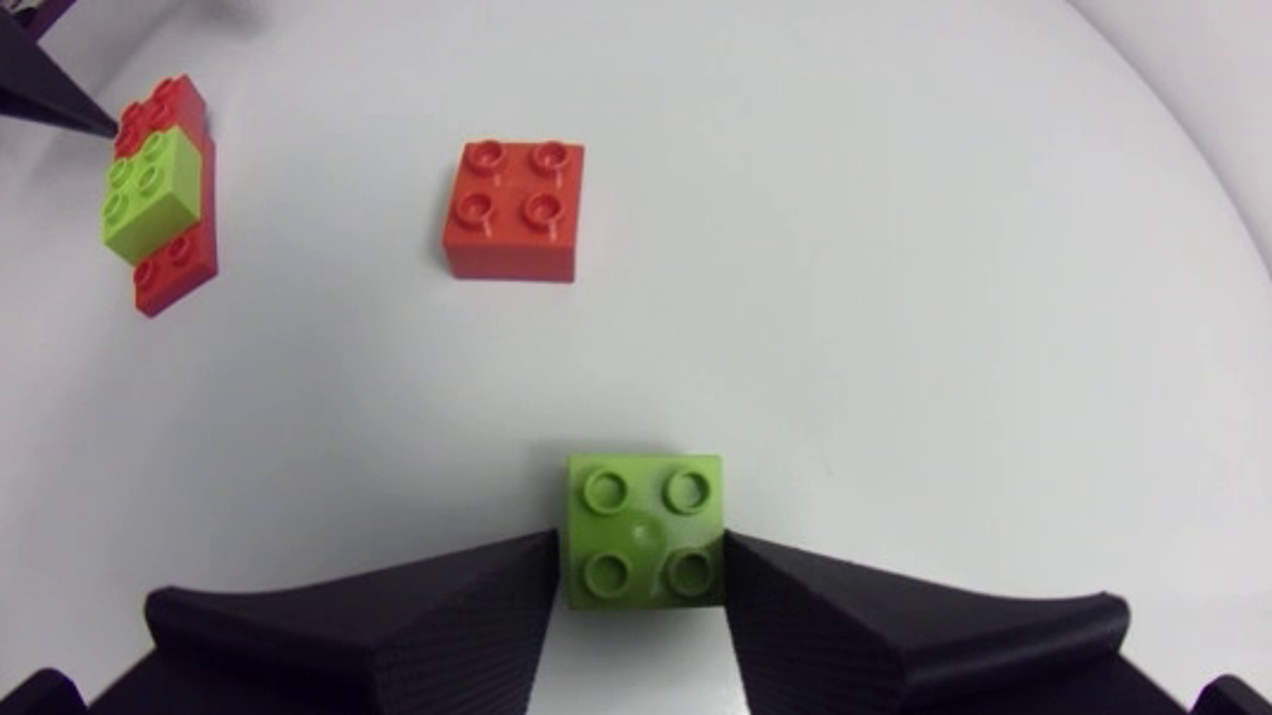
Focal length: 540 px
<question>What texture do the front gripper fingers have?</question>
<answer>Their inner parts have fine parallel ridges.</answer>
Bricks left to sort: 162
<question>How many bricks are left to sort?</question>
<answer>There are 162 bricks left to sort.</answer>
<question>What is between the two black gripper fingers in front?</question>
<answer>A green toy brick.</answer>
<question>Do you know how wide the green brick at (646, 530) is? Use millimeters. Answer in JSON.</question>
<answer>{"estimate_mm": 30}</answer>
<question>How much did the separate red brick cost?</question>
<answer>Can't tell from the photo.</answer>
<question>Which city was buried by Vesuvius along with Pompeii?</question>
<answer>Herculaneum.</answer>
